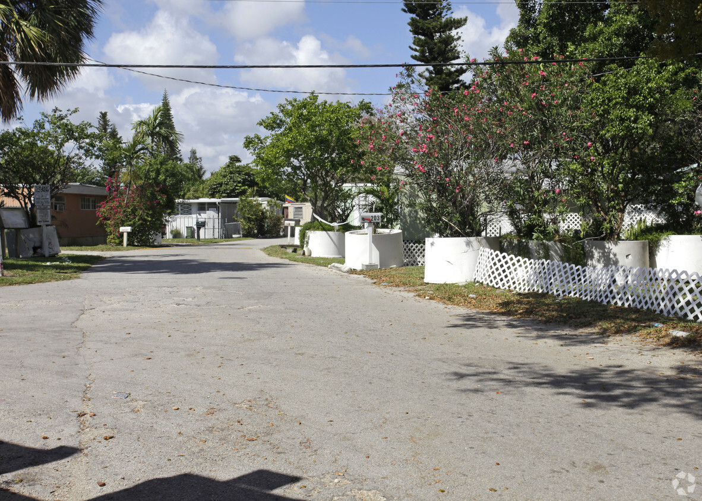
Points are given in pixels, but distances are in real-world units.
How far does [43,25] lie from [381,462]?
1585cm

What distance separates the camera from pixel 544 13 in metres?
18.6

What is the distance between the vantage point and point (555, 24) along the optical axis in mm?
18734

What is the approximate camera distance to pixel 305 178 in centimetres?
2523

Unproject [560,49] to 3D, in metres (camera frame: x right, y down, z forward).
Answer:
(6.83, -6.56, 18.95)

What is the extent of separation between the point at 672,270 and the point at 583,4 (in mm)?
12156

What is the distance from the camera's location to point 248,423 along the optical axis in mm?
4863

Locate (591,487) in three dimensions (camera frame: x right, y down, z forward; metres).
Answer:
(1.56, 1.54, 3.76)

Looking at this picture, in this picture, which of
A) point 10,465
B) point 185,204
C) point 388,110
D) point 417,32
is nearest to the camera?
point 10,465

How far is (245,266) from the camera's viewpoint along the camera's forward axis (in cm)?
1923

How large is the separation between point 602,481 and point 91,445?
364 cm

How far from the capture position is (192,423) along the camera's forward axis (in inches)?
190

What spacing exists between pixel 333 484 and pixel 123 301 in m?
8.90

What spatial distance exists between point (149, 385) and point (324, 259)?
17.3 m

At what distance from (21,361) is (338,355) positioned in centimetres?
370

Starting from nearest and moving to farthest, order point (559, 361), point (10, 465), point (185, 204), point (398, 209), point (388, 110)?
point (10, 465)
point (559, 361)
point (388, 110)
point (398, 209)
point (185, 204)

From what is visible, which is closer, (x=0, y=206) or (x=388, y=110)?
(x=388, y=110)

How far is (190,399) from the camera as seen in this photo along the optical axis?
17.9ft

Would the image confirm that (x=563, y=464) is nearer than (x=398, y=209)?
Yes

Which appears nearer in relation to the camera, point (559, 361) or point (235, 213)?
point (559, 361)

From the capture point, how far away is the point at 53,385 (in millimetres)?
5816

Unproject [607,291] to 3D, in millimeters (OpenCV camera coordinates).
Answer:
(4805, 772, 10867)

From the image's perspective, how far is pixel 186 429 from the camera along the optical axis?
4.69m
